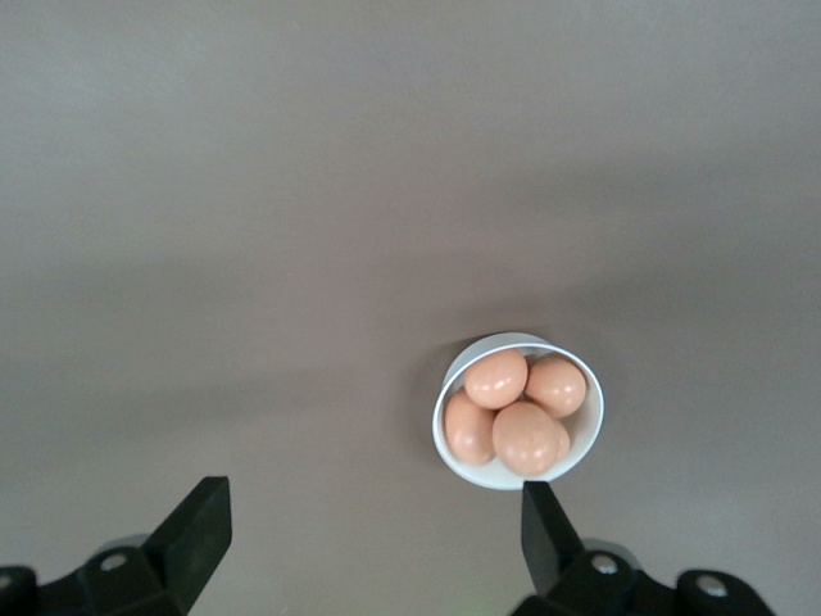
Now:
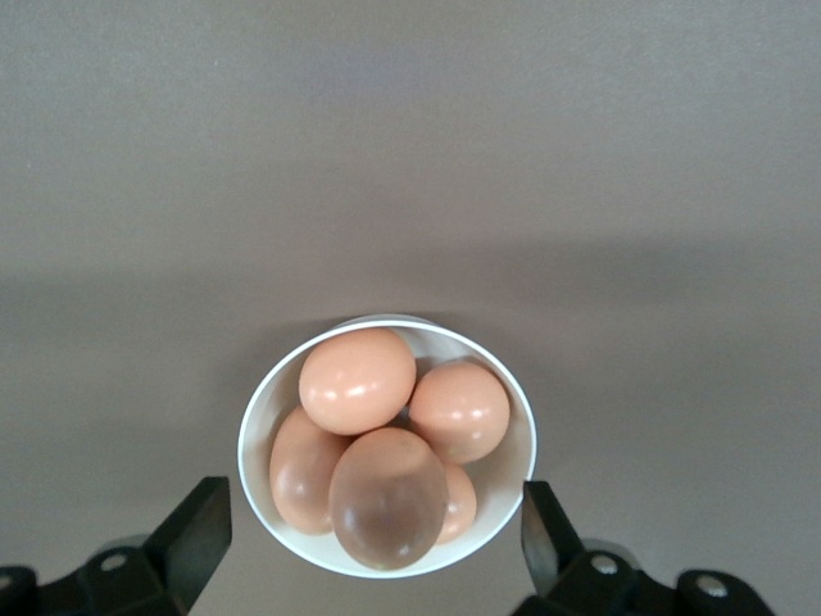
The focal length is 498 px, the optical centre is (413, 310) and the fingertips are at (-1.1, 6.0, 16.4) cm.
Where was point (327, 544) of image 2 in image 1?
[492, 469]
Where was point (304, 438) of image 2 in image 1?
[468, 413]
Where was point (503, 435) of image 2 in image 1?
[583, 399]
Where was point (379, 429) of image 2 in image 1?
[512, 403]
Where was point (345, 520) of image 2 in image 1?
[507, 452]
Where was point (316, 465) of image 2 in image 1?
[478, 426]
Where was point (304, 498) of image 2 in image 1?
[473, 445]
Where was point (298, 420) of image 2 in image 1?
[459, 402]
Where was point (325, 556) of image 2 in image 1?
[491, 478]
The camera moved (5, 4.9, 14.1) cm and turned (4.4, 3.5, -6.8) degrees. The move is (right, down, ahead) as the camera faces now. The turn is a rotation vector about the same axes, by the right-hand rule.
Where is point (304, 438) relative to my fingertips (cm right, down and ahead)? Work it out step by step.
Same point in image 1: (468, 413)
Lens distortion: small
With the camera's turn undone = (468, 413) rotated by (-4.4, -3.5, 6.8) degrees = (423, 457)
Shift in x = 423 - 304 = 119 px
Pixels from centre = 423 - 413 = 10 px
Depth = (focal length * move right - pixels from centre * move ahead) / shift = (498 * 5 - 10 * 14.1) / 119 = (2490 - 141) / 119 = 2349 / 119 = 19.7 cm
Right of the camera = (x - centre x) * depth / focal length = (304 - 413) * 19.7 / 498 = -4.3 cm
Down from the camera = (y - centre y) * depth / focal length = (438 - 310) * 19.7 / 498 = 5.1 cm
Offset = (right, down, depth) - fingertips = (-4.3, 5.1, 19.7) - (-1.1, 6.0, 16.4) = (-3.2, -0.9, 3.3) cm
Would the fingertips close on that exact spot? no
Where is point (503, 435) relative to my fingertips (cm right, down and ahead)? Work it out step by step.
Same point in image 1: (583, 399)
Lens distortion: small
With the camera's turn undone = (583, 399) rotated by (-4.4, -3.5, 6.8) degrees = (539, 455)
Shift in x = 539 - 503 = 36 px
Pixels from centre = 539 - 413 = 126 px
Depth = (focal length * move right - pixels from centre * move ahead) / shift = (498 * 5 - 126 * 14.1) / 36 = (2490 - 1776.6) / 36 = 713.4 / 36 = 19.8 cm
Right of the camera = (x - centre x) * depth / focal length = (503 - 413) * 19.8 / 498 = 3.6 cm
Down from the camera = (y - centre y) * depth / focal length = (435 - 310) * 19.8 / 498 = 5.0 cm
Offset = (right, down, depth) - fingertips = (3.6, 5.0, 19.8) - (-1.1, 6.0, 16.4) = (4.7, -1.0, 3.4) cm
Would the fingertips close on that exact spot? no
